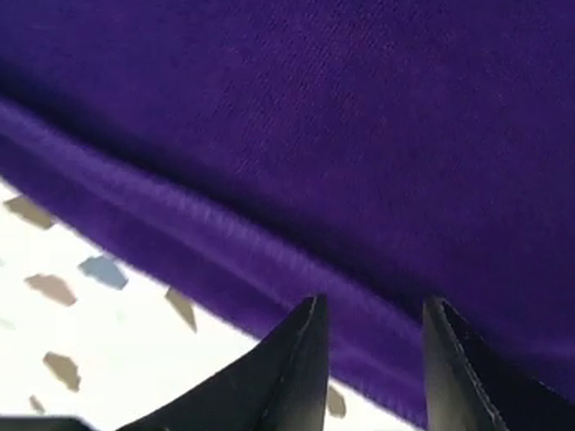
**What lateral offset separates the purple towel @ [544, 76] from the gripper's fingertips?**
Roughly 4.1 cm to the right.

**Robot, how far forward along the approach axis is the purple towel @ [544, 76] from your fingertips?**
4.7 cm more.

